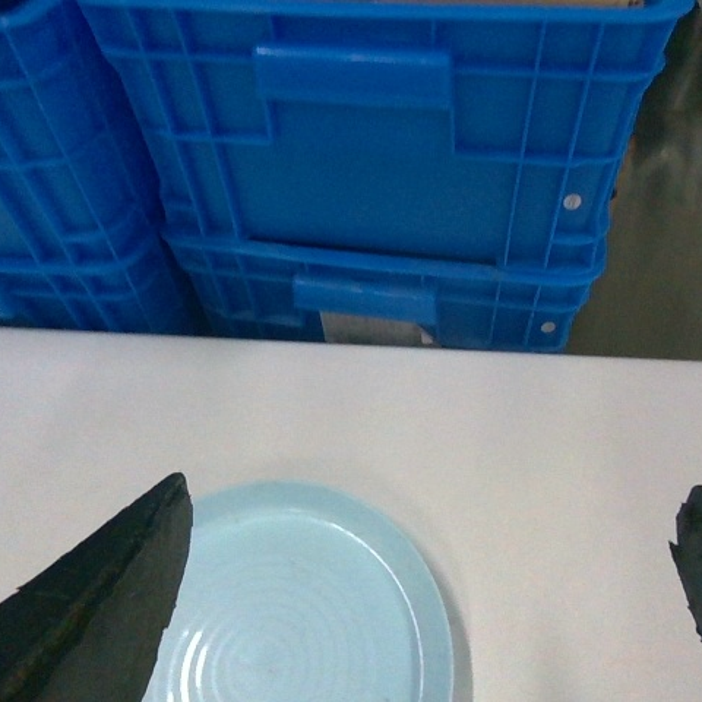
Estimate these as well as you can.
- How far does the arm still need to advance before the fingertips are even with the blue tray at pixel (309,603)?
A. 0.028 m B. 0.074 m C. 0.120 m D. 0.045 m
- C
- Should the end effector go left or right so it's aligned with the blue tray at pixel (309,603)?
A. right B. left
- B
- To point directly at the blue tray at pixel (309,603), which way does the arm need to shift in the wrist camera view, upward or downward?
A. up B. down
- B
